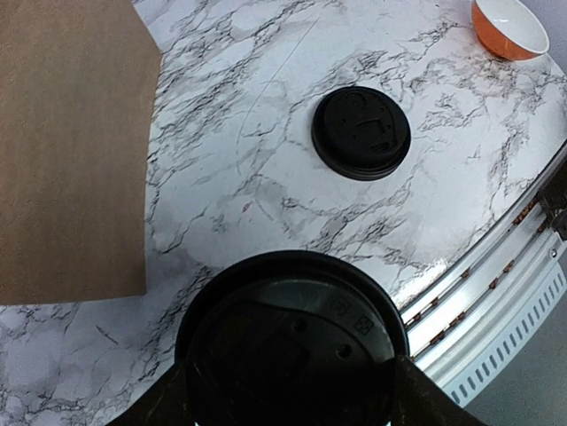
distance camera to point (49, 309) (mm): 228
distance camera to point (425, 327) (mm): 232
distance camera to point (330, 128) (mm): 236
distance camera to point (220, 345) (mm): 94
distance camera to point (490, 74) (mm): 282
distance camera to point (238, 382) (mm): 91
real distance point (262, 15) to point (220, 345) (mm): 340
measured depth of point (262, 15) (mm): 291
